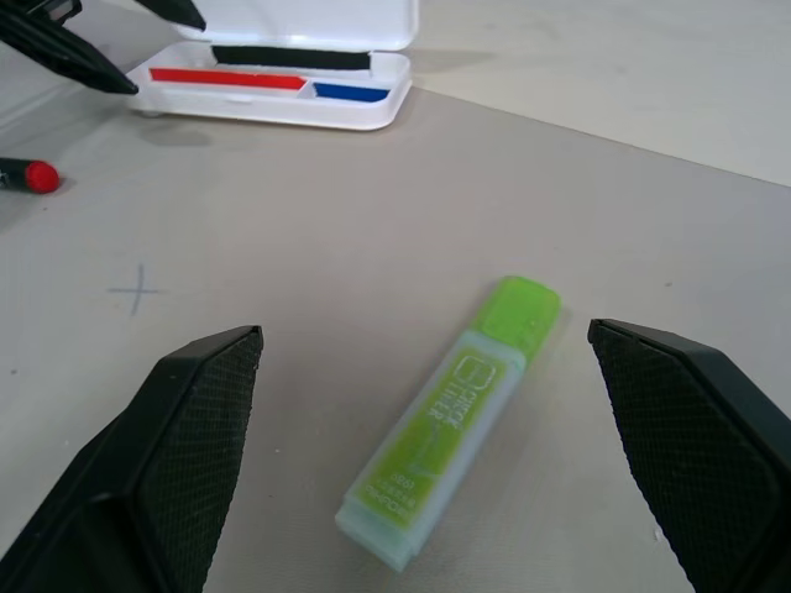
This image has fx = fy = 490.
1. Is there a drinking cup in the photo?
No, there is no drinking cup in the photo.
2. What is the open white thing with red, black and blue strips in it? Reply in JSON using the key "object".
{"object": "white plastic case"}
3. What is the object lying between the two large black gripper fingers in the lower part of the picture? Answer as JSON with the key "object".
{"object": "green highlighter"}
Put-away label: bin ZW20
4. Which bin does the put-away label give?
The label gives bin ZW20.
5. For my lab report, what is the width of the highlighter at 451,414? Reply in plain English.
It's about 25 millimetres across.
